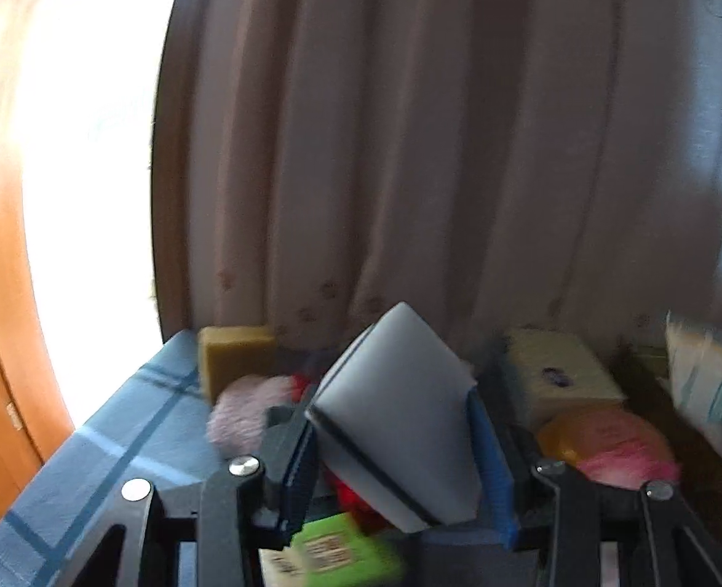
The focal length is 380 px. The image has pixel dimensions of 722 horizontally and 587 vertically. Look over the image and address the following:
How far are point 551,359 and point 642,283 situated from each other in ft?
0.50

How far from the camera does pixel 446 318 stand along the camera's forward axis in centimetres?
38.3

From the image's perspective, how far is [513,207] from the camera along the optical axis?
31.9 cm

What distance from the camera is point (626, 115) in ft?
0.87

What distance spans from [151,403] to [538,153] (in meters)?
0.40

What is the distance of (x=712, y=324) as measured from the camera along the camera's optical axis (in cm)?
32.8

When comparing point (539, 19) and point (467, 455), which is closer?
point (467, 455)

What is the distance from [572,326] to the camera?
0.38 m

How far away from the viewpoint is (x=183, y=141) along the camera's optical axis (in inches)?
14.84

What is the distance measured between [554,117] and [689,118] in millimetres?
161

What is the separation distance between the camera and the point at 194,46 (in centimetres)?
33.5

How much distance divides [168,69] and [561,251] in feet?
1.59

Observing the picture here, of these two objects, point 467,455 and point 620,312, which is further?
point 620,312

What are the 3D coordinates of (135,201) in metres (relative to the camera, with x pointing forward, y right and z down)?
(0.496, -0.350, -0.141)

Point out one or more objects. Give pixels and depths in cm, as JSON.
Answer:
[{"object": "green packaged sponge", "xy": [336, 563], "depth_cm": 15.3}, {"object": "blue plaid cloth", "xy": [120, 434], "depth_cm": 23.9}, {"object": "white sponge block", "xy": [403, 378], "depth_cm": 11.0}, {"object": "yellow sponge", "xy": [234, 354], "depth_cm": 29.4}]

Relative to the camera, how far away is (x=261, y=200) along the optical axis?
33.1 centimetres

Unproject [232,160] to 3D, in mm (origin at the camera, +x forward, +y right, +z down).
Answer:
(307, -115, -116)

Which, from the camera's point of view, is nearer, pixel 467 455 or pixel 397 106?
pixel 467 455
